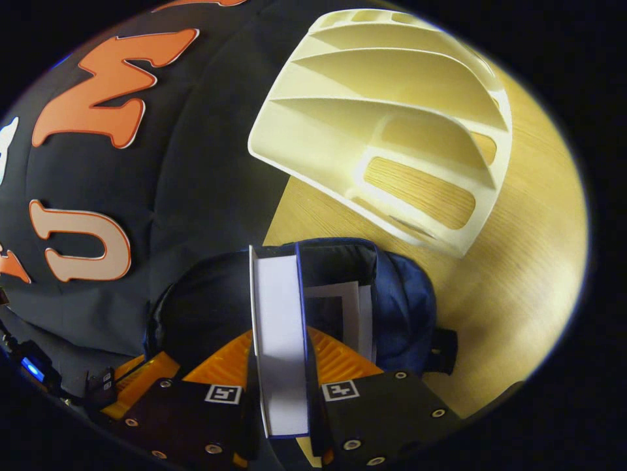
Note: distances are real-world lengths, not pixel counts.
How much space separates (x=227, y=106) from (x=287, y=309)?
42.8 centimetres

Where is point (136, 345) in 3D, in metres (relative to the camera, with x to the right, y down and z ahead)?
(-0.481, 0.362, 0.356)

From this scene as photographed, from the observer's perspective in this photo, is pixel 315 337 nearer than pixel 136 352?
Yes

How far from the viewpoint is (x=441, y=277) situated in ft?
0.662

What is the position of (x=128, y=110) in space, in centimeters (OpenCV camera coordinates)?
(-31.8, -27.5, 19.7)

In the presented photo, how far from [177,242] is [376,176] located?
451mm

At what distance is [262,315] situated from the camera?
0.113 metres

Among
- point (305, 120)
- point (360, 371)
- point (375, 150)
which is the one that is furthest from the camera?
point (375, 150)

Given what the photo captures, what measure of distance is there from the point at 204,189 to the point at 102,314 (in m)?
0.494

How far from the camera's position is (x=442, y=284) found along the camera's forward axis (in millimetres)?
199

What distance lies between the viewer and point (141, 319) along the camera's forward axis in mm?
372

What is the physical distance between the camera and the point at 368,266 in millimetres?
251

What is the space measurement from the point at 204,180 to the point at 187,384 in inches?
17.22

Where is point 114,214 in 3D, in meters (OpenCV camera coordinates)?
(-0.414, -0.057, 0.293)

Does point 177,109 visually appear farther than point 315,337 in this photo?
Yes

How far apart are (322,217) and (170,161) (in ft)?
1.091

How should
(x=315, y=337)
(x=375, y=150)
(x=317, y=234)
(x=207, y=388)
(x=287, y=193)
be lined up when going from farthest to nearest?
(x=287, y=193) > (x=317, y=234) > (x=375, y=150) > (x=315, y=337) > (x=207, y=388)

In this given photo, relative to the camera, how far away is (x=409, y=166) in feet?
0.817

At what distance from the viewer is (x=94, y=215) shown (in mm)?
255

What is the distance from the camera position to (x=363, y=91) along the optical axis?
23.8 centimetres

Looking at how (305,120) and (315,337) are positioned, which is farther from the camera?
(305,120)

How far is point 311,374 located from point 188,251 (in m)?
0.482

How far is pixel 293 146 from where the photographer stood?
0.254 m
